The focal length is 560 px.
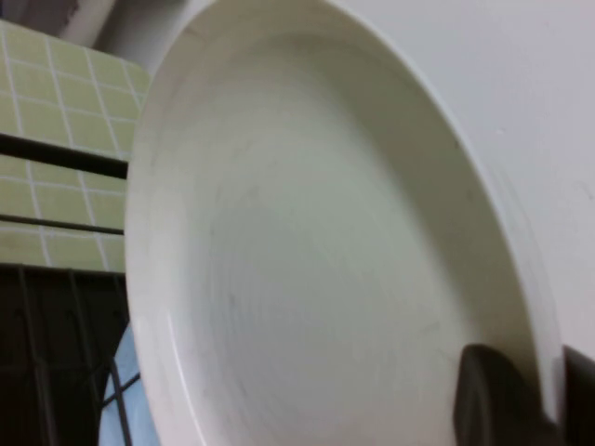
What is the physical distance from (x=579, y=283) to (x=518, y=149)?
0.288 ft

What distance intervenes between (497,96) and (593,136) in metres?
0.065

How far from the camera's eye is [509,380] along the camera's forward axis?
9.8cm

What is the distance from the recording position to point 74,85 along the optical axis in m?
0.489

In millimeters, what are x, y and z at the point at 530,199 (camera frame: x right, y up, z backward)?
(138, 21, -333)

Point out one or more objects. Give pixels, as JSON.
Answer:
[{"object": "plate", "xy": [316, 252]}]

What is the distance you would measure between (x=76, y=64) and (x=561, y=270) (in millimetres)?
430

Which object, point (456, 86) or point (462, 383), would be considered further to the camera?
point (456, 86)

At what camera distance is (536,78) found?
1.106ft

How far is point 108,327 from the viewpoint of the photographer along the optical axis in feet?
1.176

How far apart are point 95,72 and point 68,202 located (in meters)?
0.166

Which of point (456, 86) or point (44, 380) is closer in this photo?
point (44, 380)

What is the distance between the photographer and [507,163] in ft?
1.132

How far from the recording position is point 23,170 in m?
0.402

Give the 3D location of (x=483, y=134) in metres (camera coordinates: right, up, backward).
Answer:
(0.118, 0.064, -0.357)

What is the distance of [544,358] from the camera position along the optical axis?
11.3cm

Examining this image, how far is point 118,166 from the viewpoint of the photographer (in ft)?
0.947

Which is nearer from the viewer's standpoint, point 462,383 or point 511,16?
point 462,383
